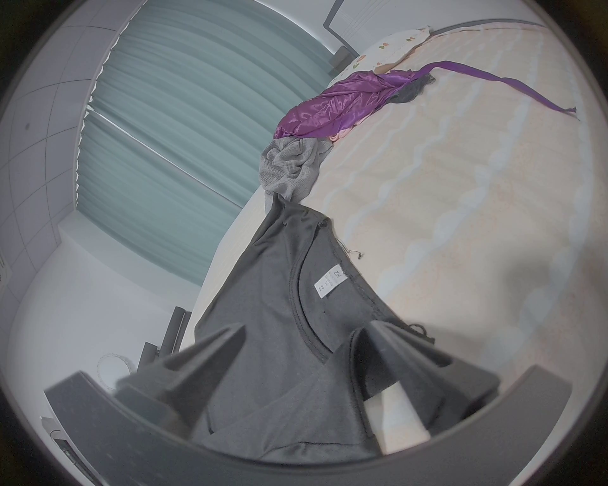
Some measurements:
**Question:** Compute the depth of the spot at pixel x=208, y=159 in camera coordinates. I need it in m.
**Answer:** The spot at pixel x=208, y=159 sits 1.339 m from the camera.

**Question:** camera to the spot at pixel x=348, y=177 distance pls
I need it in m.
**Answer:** The depth of the spot at pixel x=348, y=177 is 0.228 m.

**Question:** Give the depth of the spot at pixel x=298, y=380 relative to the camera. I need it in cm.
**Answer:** Measured from the camera, the spot at pixel x=298, y=380 is 11.6 cm away.

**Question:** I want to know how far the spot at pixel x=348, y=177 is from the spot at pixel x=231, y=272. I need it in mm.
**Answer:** The distance separating the spot at pixel x=348, y=177 and the spot at pixel x=231, y=272 is roughly 348 mm.

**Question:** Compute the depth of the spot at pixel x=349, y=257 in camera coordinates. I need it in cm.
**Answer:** The range from the camera to the spot at pixel x=349, y=257 is 15.2 cm.

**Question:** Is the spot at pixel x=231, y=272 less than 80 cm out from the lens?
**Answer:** Yes.

